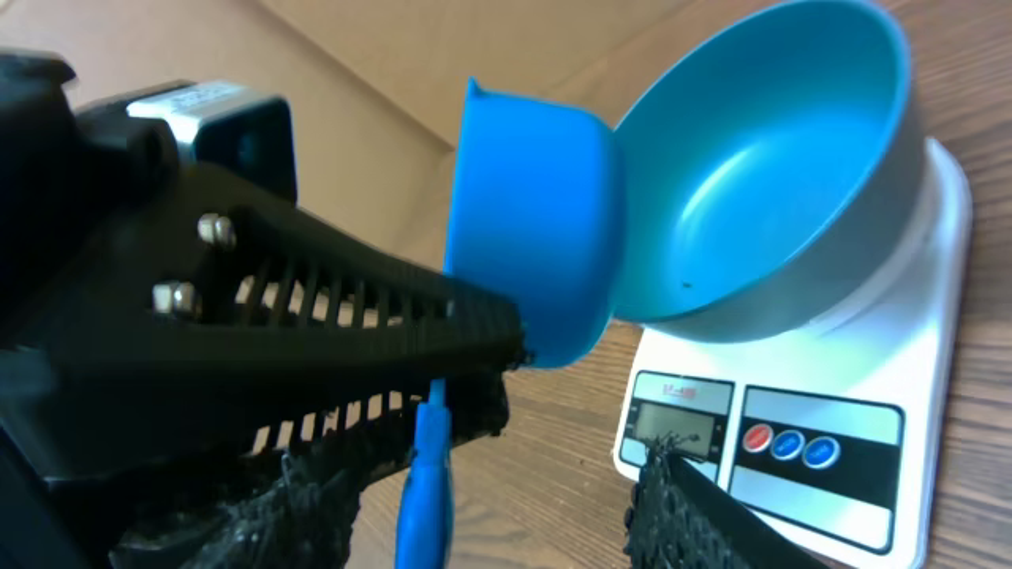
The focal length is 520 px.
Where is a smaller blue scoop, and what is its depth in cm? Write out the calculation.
Pixel: (535, 242)
Opposite edges: (450, 215), (624, 240)
Apparent span = sqrt((624 - 450)^2 + (240 - 215)^2) = 176 px
Physical span: about 4.2 cm
Distance = focal length * physical span / apparent span = 520 * 4.2 / 176 = 12.4 cm
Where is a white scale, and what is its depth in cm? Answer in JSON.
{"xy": [810, 405], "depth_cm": 22.4}
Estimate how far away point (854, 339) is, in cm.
21.9
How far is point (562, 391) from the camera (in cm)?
39.6
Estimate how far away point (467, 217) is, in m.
0.12
